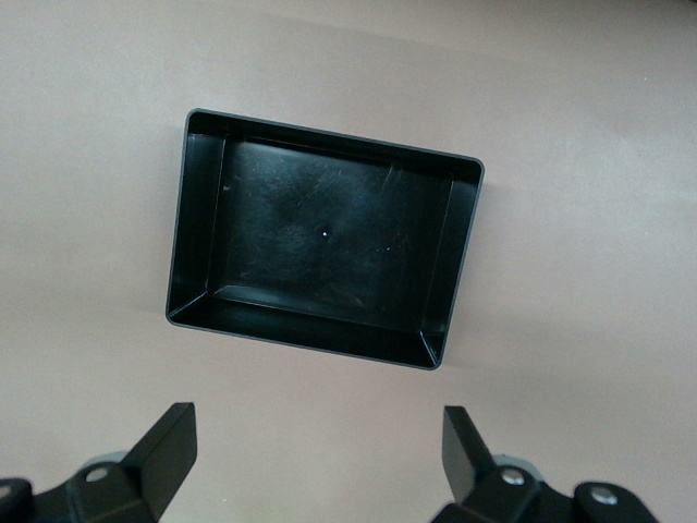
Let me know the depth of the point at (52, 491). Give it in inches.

4.3 in.

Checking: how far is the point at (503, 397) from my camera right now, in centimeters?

58.5 cm.

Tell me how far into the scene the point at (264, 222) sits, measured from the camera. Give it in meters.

0.556 m.

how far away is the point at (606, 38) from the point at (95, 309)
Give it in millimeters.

753 mm.

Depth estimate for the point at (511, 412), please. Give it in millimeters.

589 mm.

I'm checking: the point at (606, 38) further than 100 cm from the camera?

Nope.

